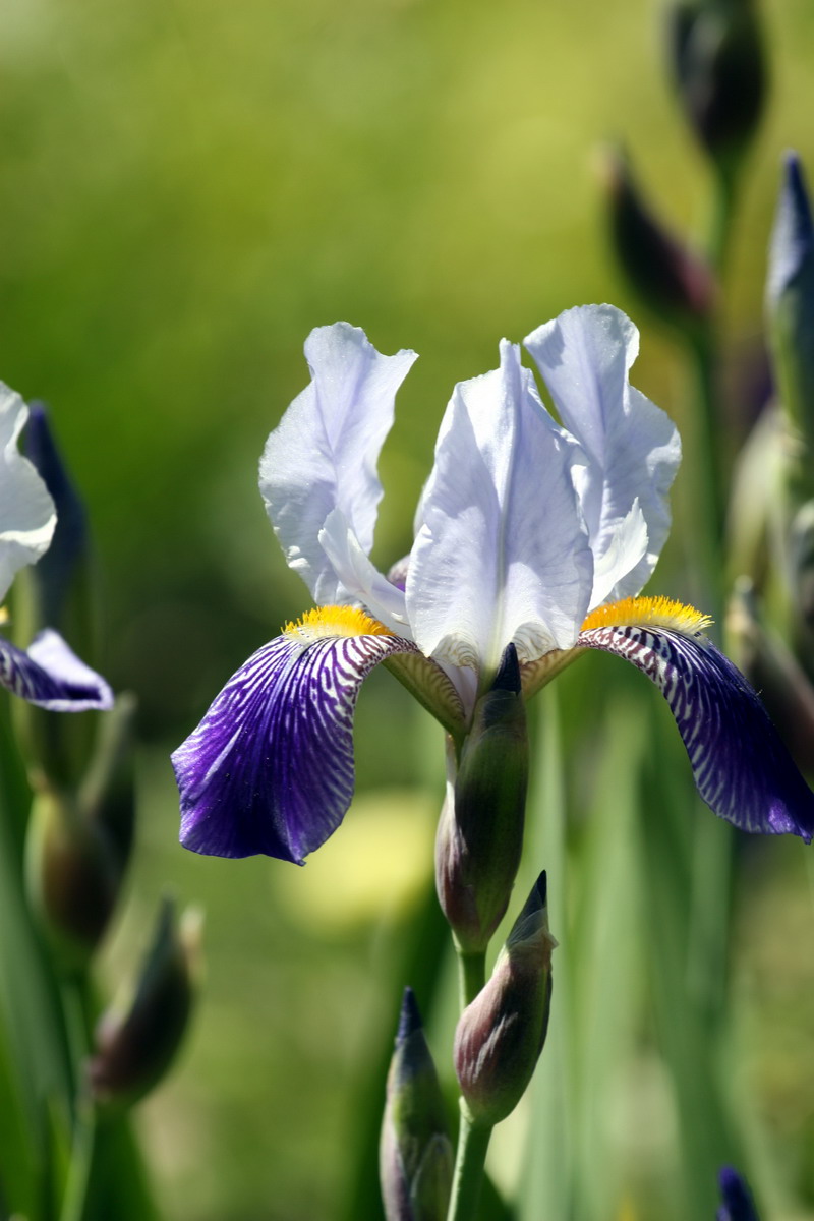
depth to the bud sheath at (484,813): 36.5 cm
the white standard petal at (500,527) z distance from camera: 37.5 cm
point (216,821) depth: 34.9 cm
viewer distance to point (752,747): 36.6 cm
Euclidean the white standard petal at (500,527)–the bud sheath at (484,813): 5.2 cm
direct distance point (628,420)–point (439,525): 4.6 cm
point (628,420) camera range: 39.0 cm
